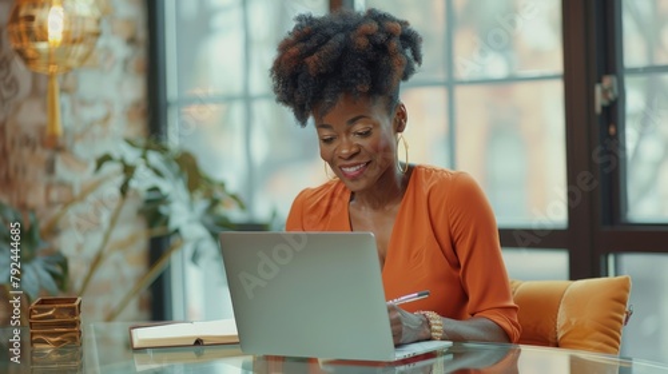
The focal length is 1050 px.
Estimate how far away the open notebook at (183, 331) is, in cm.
226.8
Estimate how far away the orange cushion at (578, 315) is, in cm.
247.7
